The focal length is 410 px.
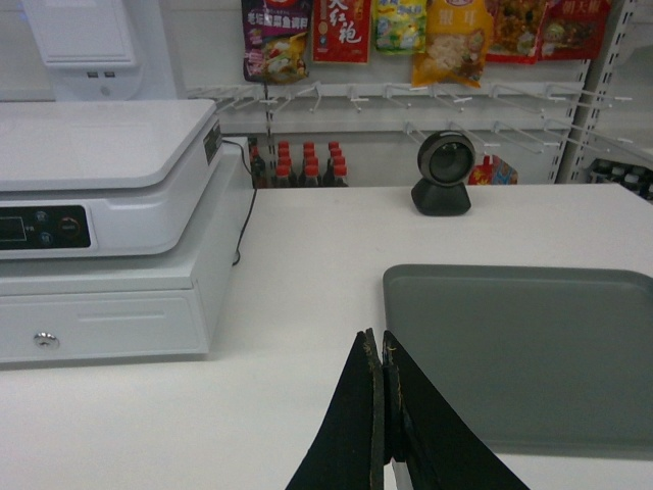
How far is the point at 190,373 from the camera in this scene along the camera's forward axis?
0.400 metres

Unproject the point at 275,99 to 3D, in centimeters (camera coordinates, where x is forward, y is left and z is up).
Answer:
(110.7, 15.9, 41.5)

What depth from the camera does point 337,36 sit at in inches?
40.04

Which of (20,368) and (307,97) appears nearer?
(20,368)

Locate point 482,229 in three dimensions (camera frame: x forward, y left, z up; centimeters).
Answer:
(64.9, -23.3, 3.8)

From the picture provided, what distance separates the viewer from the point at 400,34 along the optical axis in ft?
3.323

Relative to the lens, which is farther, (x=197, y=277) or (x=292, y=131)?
(x=292, y=131)

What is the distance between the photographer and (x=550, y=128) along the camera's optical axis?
3.938 ft

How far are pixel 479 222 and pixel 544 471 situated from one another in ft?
1.384

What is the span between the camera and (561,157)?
4.152 feet

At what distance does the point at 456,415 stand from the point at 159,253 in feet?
1.178

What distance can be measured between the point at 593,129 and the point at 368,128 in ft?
2.201

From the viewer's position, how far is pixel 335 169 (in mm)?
960

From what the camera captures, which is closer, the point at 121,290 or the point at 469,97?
the point at 121,290

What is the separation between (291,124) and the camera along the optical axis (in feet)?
3.785

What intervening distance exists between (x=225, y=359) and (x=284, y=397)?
7.8cm

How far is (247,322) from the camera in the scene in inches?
18.22

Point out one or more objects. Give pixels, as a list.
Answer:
- silver tray (531,347)
